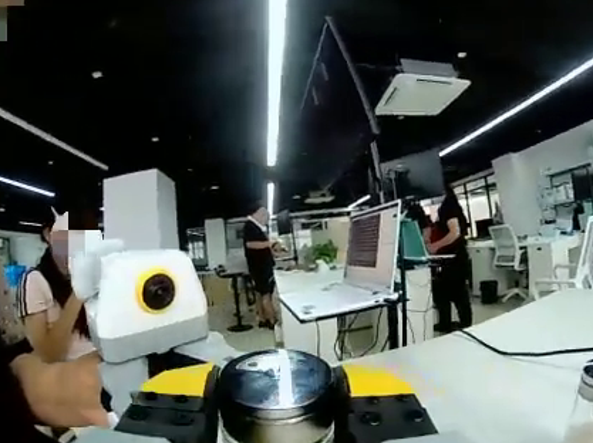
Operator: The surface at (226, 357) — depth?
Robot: Somewhere near 0.171 m.
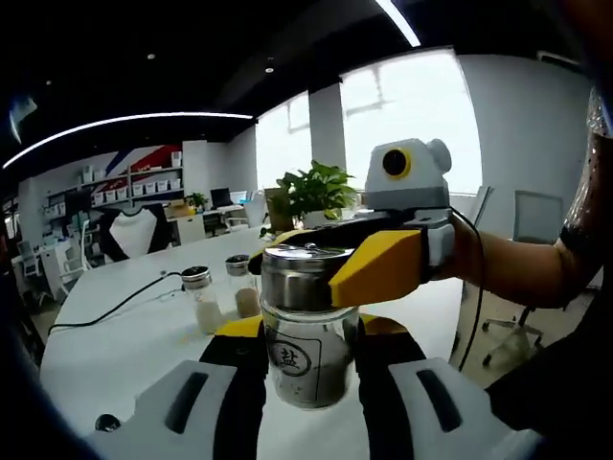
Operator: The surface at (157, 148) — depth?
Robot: Somewhere near 3.572 m.
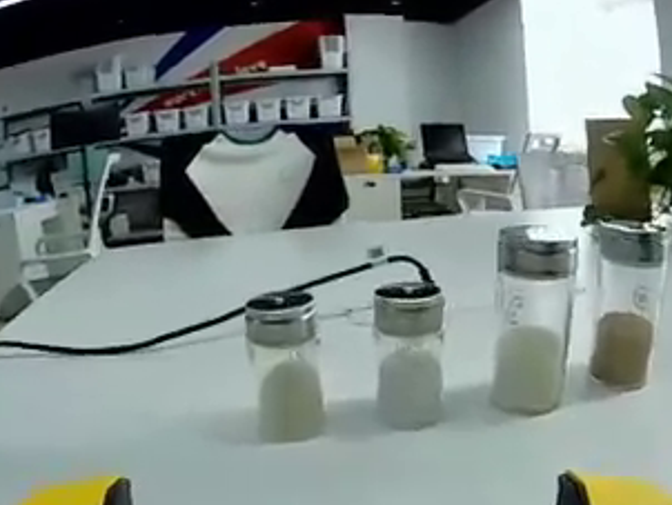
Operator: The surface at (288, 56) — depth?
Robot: Somewhere near 4.967 m.
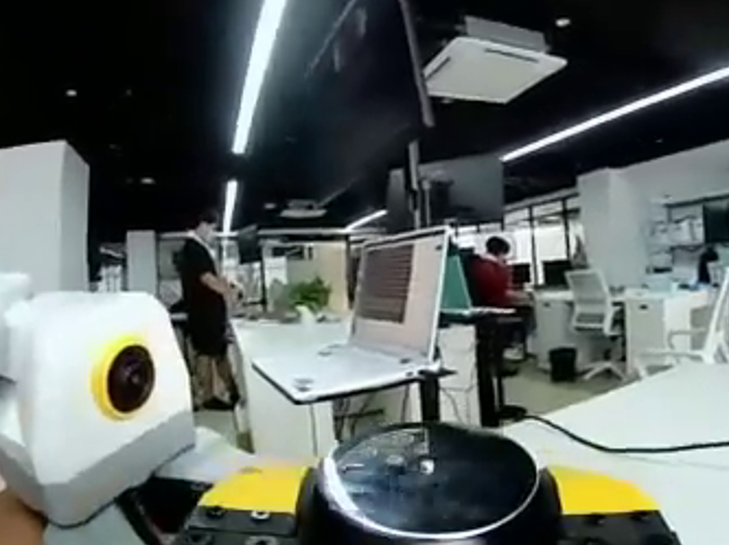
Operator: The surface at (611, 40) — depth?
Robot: Somewhere near 2.968 m.
